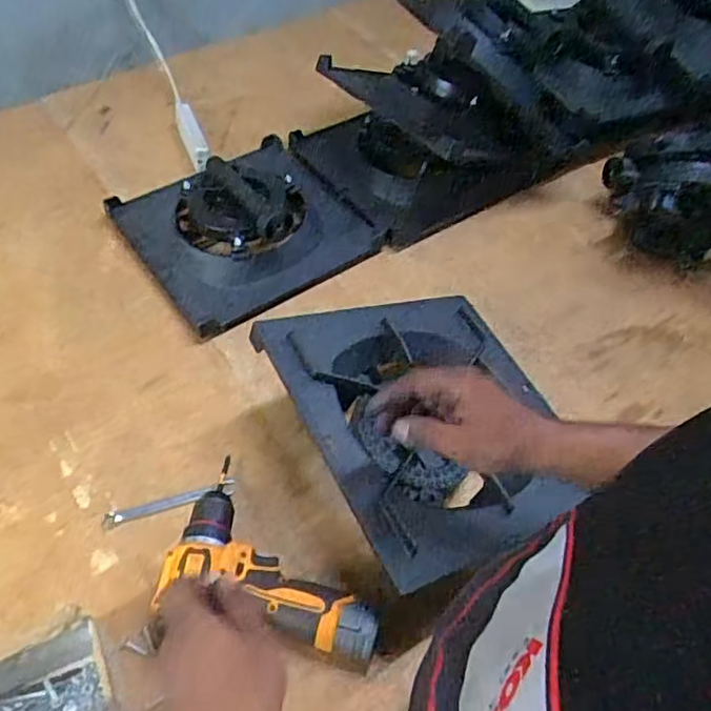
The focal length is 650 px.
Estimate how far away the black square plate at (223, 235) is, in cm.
93.7
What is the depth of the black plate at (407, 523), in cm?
67.6
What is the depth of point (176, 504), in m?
0.699
